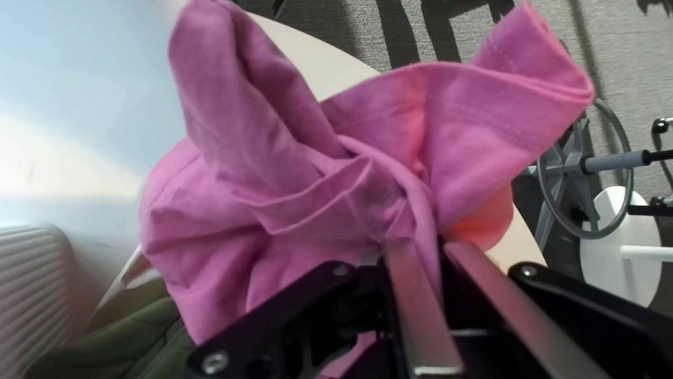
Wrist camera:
The scene depth at pixel [27, 270] is 21.9 centimeters.
The scene depth at pixel [610, 67] is 178.1 centimeters.
The scene depth at pixel [119, 39] is 31.4 centimeters.
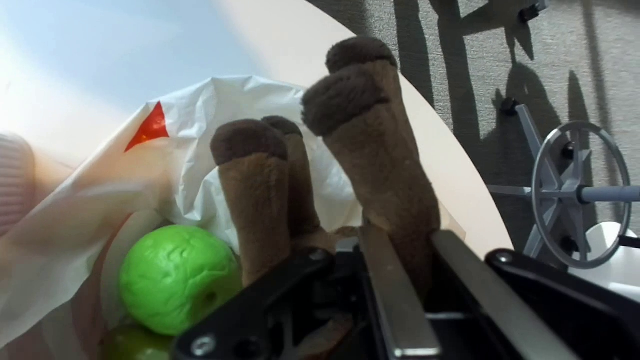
The scene depth at pixel [62, 37] is 29.0 centimeters.
The scene depth at pixel [361, 272] is 10.5 centimeters.
The scene depth at pixel [67, 186] is 24.5 centimeters.
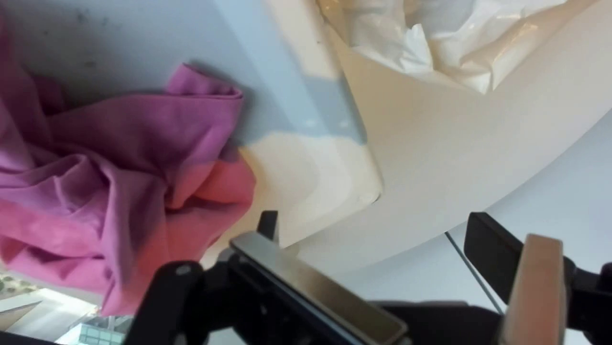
The scene depth at pixel [405, 62] is 24.2 centimeters.
The scene depth at pixel [313, 323] is 8.1 centimeters.
The scene depth at pixel [193, 109] is 19.2 centimeters.
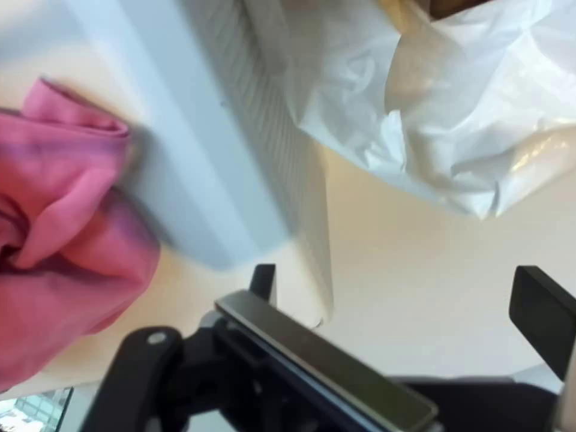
The scene depth at pixel [158, 85] is 17.3 centimeters.
The scene depth at pixel [507, 191] is 22.3 centimeters.
The scene depth at pixel [378, 373] is 8.4 centimeters.
